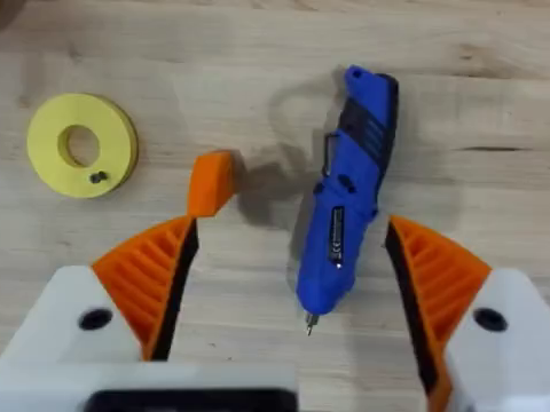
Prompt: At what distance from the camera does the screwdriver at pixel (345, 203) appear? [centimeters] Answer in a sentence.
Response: Looking through the camera, the screwdriver at pixel (345, 203) is about 33 centimeters away.

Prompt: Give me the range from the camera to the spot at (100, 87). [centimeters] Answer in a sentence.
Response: In this image, the depth of the spot at (100, 87) is roughly 36 centimeters.

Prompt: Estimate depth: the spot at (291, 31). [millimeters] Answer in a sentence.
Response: The camera is separated from the spot at (291, 31) by 345 millimeters.

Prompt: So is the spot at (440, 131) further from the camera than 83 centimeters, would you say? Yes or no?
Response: No.

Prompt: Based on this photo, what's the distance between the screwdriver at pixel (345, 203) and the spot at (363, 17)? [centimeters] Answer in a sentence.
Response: The direct distance between the screwdriver at pixel (345, 203) and the spot at (363, 17) works out to 15 centimeters.

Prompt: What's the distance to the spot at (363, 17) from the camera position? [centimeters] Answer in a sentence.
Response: The distance from the camera to the spot at (363, 17) is 34 centimeters.

